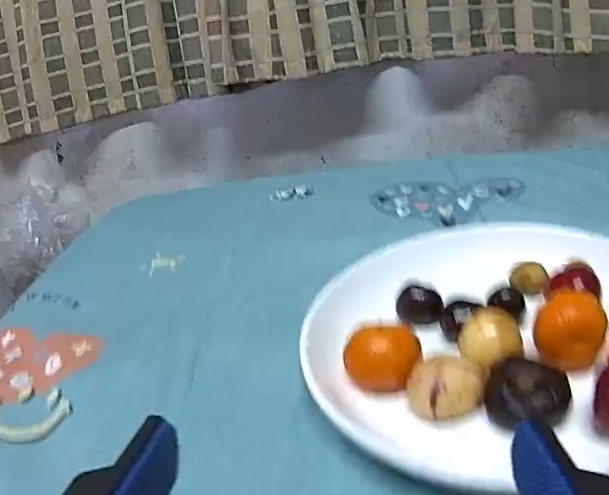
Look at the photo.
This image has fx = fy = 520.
depth of the spot at (450,107)
(Unit: centimeters) Number only.
105.9

the depth at the spot at (326,14), in centimeters? Number only.
89.1

Which one's nearer, the spot at (575,247) or the spot at (62,266)?
spot at (575,247)

